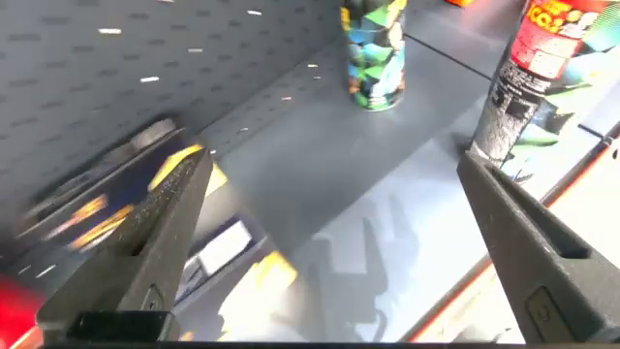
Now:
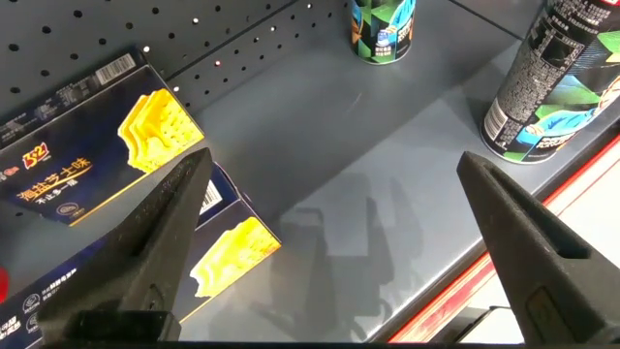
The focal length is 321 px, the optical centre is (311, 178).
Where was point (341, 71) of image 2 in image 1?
[342, 118]
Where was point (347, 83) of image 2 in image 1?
[348, 129]
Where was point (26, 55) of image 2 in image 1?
[85, 128]
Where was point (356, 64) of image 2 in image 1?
[354, 111]
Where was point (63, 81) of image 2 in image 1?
[110, 146]
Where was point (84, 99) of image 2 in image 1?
[132, 158]
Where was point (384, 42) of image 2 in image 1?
[377, 94]
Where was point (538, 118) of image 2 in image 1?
[513, 155]
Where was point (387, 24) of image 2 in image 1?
[378, 80]
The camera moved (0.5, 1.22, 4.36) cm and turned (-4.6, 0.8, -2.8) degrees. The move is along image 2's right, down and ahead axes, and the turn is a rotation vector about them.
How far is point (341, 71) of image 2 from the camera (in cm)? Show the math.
In image 1: (342, 118)
Lens distortion: small
Corrected for the turn = (342, 118) rotated by (4.6, -0.8, 2.8) degrees = (342, 92)
Shift in y = 92 − 71 = 21 px
Pixels from centre = 92 − 178 = -86 px
Depth = (focal length × move down − pixels from centre × move ahead) ÷ shift = (321 × 1.22 − (-86) × 4.36) ÷ 21 = (391.62 − (-374.96)) ÷ 21 = 766.58 ÷ 21 = 36.5 cm
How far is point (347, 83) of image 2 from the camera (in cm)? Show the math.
In image 1: (348, 129)
Lens distortion: small
Corrected for the turn = (348, 129) rotated by (4.6, -0.8, 2.8) degrees = (347, 104)
Shift in y = 104 − 83 = 21 px
Pixels from centre = 104 − 178 = -74 px
Depth = (focal length × move down − pixels from centre × move ahead) ÷ shift = (321 × 1.22 − (-74) × 4.36) ÷ 21 = (391.62 − (-322.64)) ÷ 21 = 714.26 ÷ 21 = 34.0 cm
